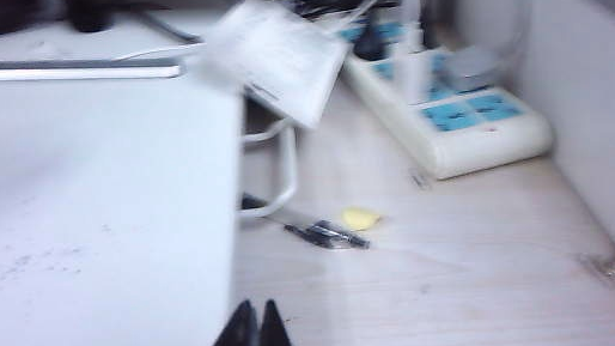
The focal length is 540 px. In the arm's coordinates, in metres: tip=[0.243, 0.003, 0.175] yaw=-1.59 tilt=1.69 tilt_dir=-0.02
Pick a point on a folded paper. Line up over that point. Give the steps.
Folded paper: at (275, 62)
Spot straight below the gripper: below the image
Offset right in the image ≈ -0.027 m
Offset up in the image ≈ 0.347 m
Image right, in the arm's axes = (cos(yaw), sin(yaw)) = (cos(-1.59), sin(-1.59)) = (-0.019, -1.000)
Image up, in the arm's axes = (-sin(yaw), cos(yaw)) = (1.000, -0.019)
Move = offset right × image right + offset up × image up = -0.027 × (-0.019, -1.000) + 0.347 × (1.000, -0.019) = (0.348, 0.020) m
Target = tip + move = (0.243, 0.003) + (0.348, 0.020) = (0.591, 0.023) m
Length of the move = √(0.348² + 0.020²) = 0.349 m
Lined up to begin with (within 0.02 m)? 0.349 ≥ 0.02, so no
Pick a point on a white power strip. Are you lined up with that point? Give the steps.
White power strip: at (458, 111)
Spot straight below the gripper: below the image
Offset right in the image ≈ 0.119 m
Offset up in the image ≈ 0.319 m
Image right, in the arm's axes = (cos(yaw), sin(yaw)) = (cos(-1.59), sin(-1.59)) = (-0.019, -1.000)
Image up, in the arm's axes = (-sin(yaw), cos(yaw)) = (1.000, -0.019)
Move = offset right × image right + offset up × image up = 0.119 × (-0.019, -1.000) + 0.319 × (1.000, -0.019) = (0.317, -0.125) m
Target = tip + move = (0.243, 0.003) + (0.317, -0.125) = (0.560, -0.122) m
Length of the move = √(0.317² + (-0.125)²) = 0.341 m
Lined up (within 0.02 m)? 0.341 ≥ 0.02, so no
